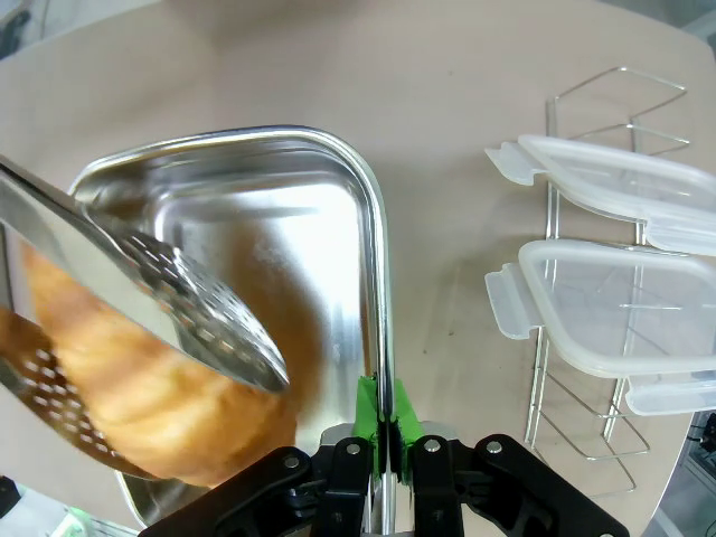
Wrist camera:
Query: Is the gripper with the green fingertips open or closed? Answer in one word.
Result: Closed
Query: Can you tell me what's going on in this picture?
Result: A black gripper with green fingertips holds the rim of a metal container while perforated metal tongs hold a piece of bread over it, with clear plastic lids standing in a wire rack to the right.
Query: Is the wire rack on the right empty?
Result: No, it has clear plastic lids in it.
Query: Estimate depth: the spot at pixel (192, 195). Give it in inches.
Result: 10.8 inches
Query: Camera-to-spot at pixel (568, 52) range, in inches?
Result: 10.8 inches
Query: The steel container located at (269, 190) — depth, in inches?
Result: 10.7 inches
